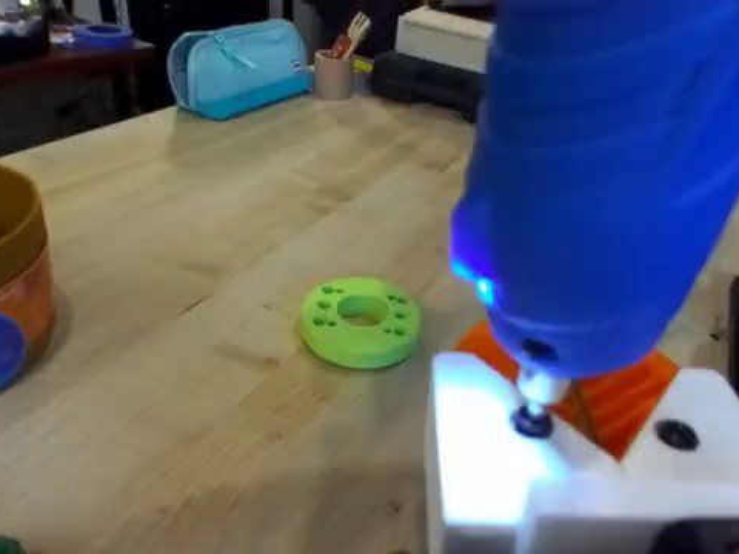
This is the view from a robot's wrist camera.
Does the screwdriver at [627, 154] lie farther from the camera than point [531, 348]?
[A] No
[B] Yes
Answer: A
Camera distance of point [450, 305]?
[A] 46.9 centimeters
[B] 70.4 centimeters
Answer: A
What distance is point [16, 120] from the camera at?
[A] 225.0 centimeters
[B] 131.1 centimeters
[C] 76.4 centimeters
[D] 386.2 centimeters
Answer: A
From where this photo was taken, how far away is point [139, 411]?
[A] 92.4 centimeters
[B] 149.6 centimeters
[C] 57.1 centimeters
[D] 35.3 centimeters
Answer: D
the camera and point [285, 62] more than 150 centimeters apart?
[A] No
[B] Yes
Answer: A
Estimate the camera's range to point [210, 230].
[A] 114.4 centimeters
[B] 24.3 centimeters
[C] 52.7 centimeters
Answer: C
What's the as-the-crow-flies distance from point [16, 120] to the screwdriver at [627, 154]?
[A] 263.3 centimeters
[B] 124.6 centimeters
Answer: A
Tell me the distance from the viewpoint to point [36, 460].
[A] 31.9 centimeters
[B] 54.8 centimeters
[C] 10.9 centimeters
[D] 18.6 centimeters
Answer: A
